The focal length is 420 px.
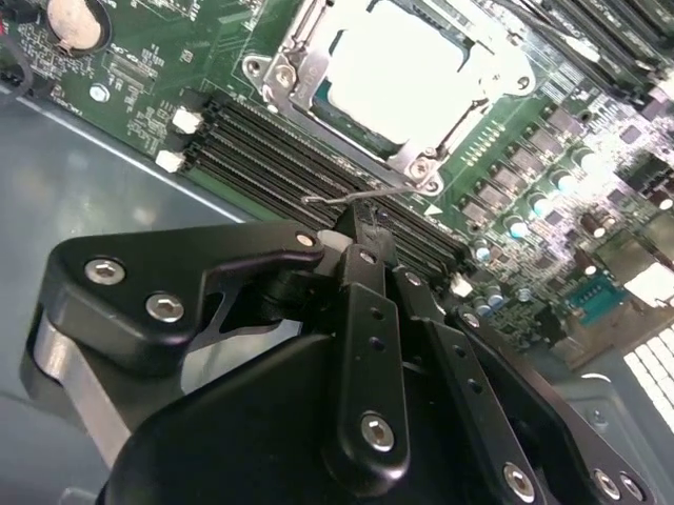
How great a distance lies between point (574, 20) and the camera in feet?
0.502

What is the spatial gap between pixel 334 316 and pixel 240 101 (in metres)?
0.122

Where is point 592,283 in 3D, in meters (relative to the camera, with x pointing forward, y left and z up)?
(0.215, -0.134, -0.017)

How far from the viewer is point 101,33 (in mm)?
161

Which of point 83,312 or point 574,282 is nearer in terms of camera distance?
point 83,312

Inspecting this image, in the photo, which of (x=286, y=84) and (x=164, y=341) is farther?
(x=286, y=84)

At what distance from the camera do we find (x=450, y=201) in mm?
198

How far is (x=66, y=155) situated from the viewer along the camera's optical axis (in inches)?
6.91

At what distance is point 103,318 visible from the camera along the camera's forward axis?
0.212ft

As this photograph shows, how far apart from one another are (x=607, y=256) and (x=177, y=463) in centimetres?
21.4

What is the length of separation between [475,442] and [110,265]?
0.227 feet

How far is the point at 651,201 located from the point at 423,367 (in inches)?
6.34

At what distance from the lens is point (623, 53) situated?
157 millimetres

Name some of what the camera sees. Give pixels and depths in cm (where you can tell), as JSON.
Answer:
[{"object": "cpu cover", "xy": [300, 74], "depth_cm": 16.5}, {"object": "thin wire locking lever", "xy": [371, 194]}]

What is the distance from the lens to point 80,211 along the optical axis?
18.9 centimetres

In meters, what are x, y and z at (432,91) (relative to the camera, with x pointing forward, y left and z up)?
(0.165, -0.038, 0.063)

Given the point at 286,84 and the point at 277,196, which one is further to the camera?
the point at 277,196

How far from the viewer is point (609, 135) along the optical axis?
17.7cm
